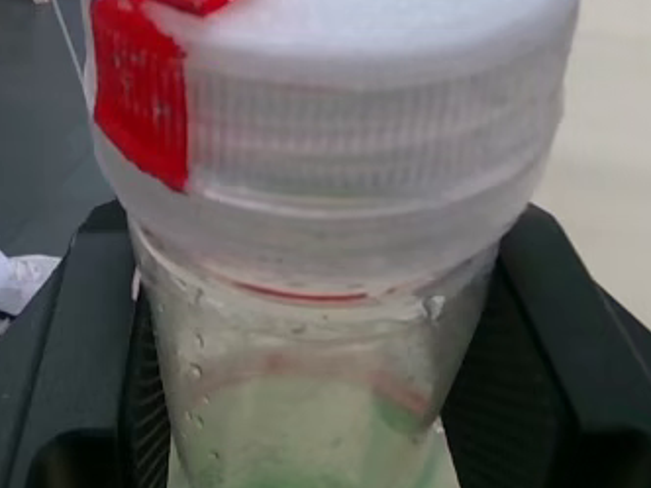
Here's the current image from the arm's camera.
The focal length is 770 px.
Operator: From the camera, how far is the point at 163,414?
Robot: That's 7.4 centimetres.
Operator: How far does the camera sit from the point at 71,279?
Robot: About 6.8 centimetres from the camera.
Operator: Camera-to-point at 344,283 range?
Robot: Its depth is about 5.9 centimetres.
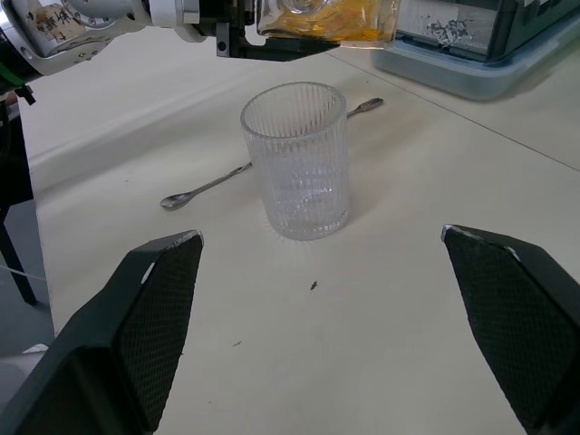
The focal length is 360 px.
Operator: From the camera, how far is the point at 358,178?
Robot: That's 31.3 centimetres.
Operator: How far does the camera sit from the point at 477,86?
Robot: About 34.9 centimetres from the camera.
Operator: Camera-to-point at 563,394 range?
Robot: Its depth is about 6.2 centimetres.
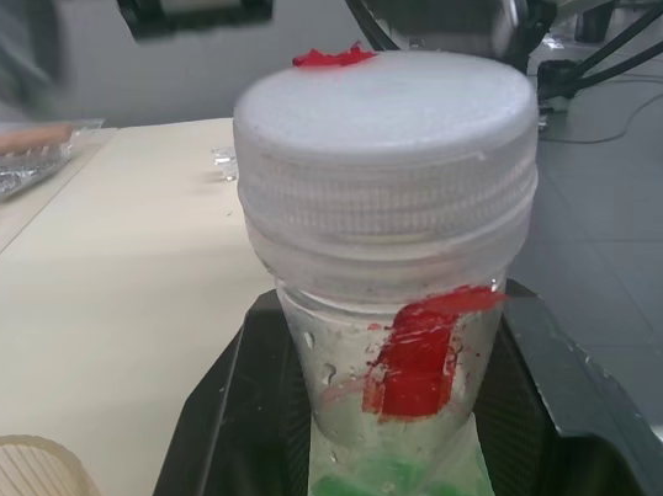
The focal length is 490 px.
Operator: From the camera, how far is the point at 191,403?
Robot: That's 6.2 centimetres.
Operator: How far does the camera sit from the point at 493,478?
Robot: About 6.7 centimetres from the camera.
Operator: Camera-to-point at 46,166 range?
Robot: Its depth is about 50.0 centimetres.
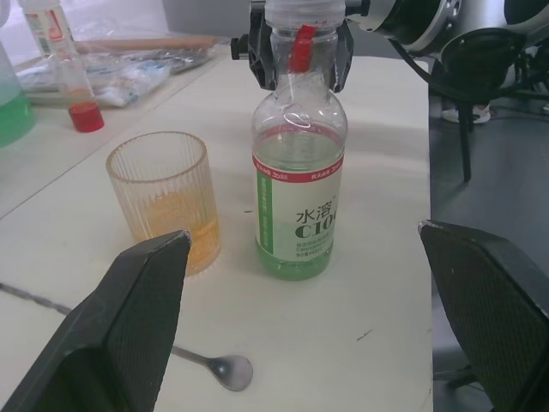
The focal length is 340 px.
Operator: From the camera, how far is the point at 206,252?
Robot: That's 26.5 centimetres.
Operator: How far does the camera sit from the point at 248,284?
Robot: About 25.7 centimetres from the camera.
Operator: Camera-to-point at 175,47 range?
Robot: Its depth is about 65.7 centimetres.
